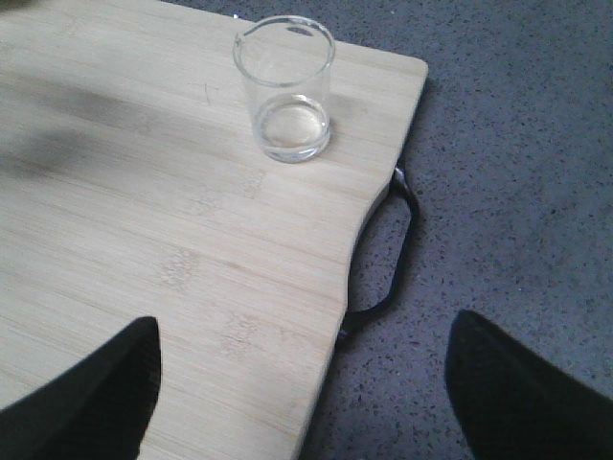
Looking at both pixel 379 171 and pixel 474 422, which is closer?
pixel 474 422

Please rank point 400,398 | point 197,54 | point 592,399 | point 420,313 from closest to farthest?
point 592,399 < point 400,398 < point 420,313 < point 197,54

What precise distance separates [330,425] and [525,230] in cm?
14.8

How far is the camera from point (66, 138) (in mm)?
277

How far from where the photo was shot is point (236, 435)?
0.629 ft

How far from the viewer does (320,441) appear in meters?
0.206

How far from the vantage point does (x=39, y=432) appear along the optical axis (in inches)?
2.68

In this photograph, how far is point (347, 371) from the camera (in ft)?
0.725

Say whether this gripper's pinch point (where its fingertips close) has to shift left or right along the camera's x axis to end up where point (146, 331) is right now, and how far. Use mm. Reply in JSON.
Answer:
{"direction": "left", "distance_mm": 37}

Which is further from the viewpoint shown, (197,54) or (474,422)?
(197,54)

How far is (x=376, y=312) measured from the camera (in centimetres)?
22.5

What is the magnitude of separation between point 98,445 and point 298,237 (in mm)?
169

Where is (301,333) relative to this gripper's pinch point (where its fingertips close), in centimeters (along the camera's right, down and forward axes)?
(-0.5, 2.0, 9.5)

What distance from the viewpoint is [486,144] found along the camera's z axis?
0.293 m

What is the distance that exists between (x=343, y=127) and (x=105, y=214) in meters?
0.141

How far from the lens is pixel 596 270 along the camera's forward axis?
24.7cm

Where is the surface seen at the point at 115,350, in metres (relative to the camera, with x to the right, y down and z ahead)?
(-0.039, 0.026, 0.094)

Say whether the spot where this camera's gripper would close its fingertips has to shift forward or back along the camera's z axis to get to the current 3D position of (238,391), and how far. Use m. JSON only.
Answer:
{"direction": "forward", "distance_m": 0.083}

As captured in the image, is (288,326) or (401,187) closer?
(288,326)

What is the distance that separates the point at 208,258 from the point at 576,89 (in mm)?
266

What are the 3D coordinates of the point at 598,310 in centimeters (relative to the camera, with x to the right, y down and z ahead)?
(14.3, 4.5, 23.5)

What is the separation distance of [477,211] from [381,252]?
0.204 ft

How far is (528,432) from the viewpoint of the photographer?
74 millimetres

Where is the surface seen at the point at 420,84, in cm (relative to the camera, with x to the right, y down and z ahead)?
(6.9, -8.5, 29.5)

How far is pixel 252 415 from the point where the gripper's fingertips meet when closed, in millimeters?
96

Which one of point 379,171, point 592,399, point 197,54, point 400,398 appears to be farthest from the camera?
point 197,54

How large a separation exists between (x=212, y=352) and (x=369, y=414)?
0.075m
